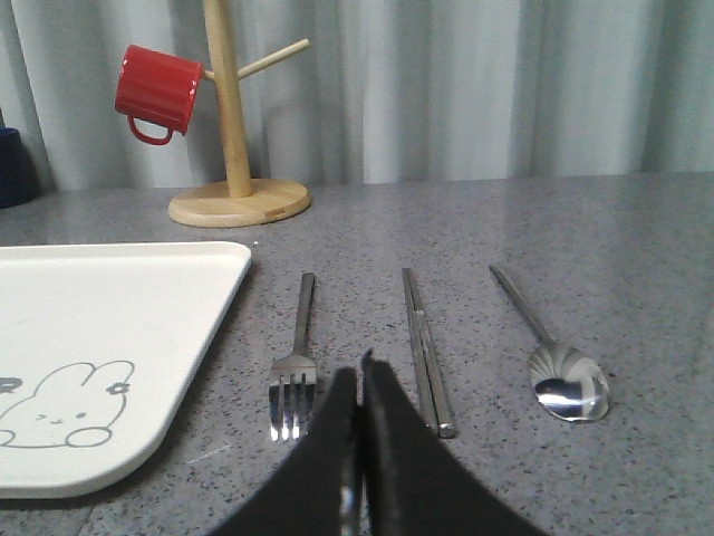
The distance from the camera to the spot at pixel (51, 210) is 0.605 m.
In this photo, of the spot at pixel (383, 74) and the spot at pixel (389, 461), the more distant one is the spot at pixel (383, 74).
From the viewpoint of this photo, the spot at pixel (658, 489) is 0.218 m away.
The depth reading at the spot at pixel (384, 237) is 0.493 m.
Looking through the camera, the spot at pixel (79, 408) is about 0.277 m away.
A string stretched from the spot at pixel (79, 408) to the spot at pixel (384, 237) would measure 0.286 m.
